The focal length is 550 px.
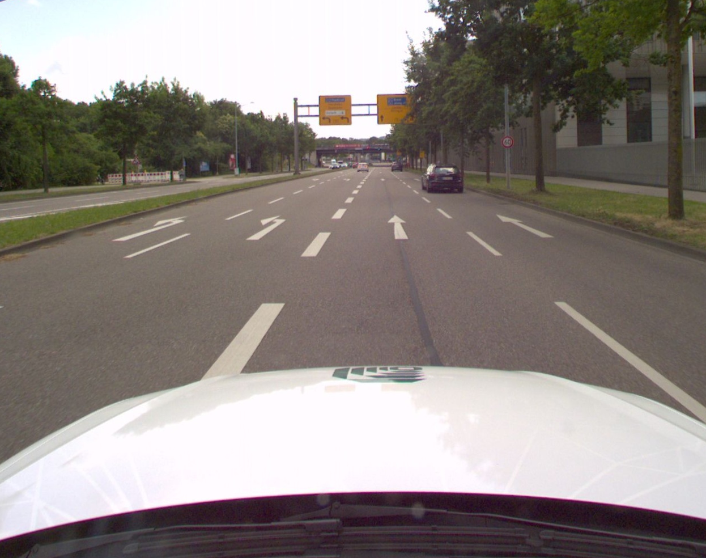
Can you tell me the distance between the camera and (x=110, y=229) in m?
12.7

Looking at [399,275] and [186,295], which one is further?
[399,275]

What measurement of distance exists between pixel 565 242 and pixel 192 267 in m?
6.58

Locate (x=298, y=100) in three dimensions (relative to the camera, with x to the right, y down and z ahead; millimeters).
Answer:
(-5392, -17437, 52581)

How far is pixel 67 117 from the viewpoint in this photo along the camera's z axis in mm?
33700

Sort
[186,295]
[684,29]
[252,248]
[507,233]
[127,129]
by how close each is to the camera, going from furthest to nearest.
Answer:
[127,129]
[684,29]
[507,233]
[252,248]
[186,295]

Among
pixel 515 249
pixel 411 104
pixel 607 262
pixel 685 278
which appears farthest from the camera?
pixel 411 104

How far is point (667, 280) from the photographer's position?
688 centimetres

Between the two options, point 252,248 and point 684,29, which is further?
point 684,29

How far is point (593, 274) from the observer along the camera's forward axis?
23.9 ft

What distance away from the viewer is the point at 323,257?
8.80m

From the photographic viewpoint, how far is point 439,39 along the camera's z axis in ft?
63.5

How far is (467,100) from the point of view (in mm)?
31251

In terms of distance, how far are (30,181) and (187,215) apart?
36.0 meters

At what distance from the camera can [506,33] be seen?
1907 centimetres

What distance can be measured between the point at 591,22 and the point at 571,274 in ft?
26.1

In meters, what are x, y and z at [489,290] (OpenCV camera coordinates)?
(1.60, 0.12, 6.57)

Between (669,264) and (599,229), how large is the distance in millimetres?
4378

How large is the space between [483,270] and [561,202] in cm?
1083

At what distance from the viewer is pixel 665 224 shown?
430 inches

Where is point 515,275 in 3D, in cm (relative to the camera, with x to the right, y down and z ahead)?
(214, -6, 728)

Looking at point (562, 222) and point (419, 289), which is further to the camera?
point (562, 222)

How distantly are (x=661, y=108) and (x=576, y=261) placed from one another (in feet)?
122
